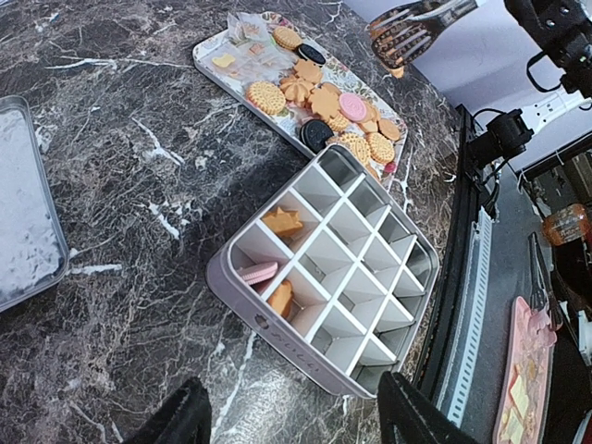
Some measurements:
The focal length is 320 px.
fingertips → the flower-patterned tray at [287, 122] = 31.6 cm
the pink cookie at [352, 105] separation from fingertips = 38.1 cm
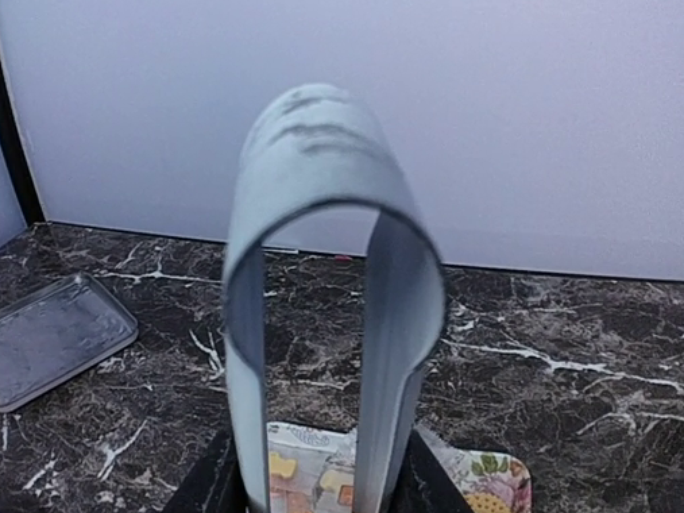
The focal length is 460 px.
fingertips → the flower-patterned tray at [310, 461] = 24.6 cm
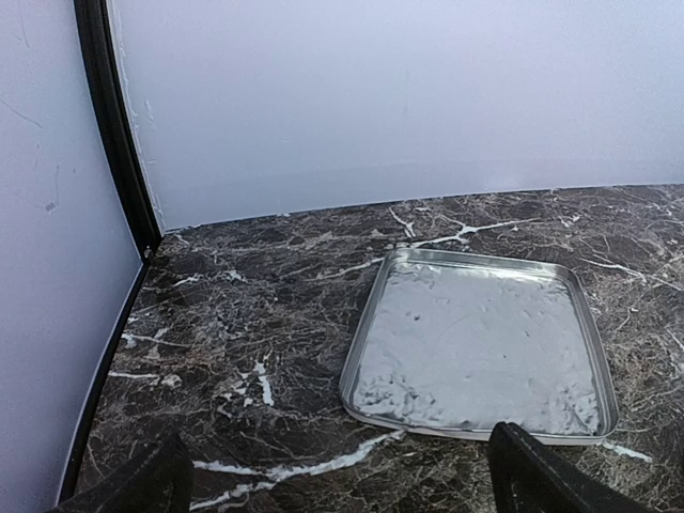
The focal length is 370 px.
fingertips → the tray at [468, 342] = 18.9 cm
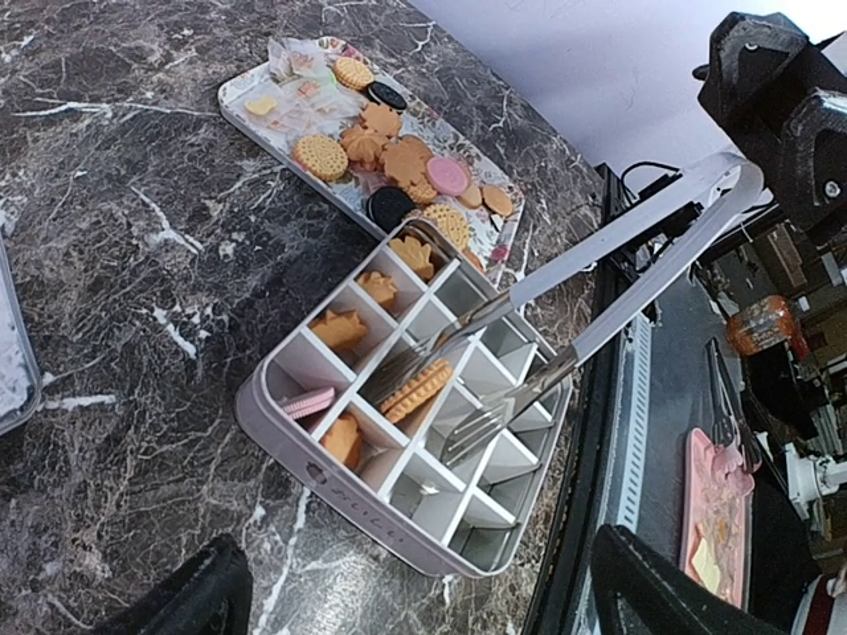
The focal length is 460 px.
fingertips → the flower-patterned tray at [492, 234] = 39.7 cm
